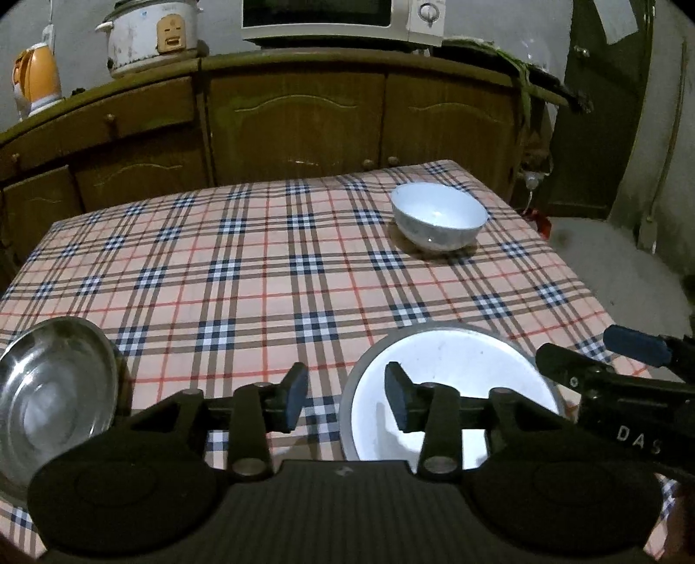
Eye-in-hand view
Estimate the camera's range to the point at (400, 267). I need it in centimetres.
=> 39.7 centimetres
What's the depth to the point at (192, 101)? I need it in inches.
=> 20.4 inches
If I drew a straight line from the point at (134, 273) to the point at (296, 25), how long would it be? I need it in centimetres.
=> 60.0 centimetres
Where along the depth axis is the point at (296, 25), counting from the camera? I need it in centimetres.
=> 51.3 centimetres
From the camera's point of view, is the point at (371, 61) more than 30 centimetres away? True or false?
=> true
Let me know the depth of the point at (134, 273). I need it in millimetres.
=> 361 millimetres
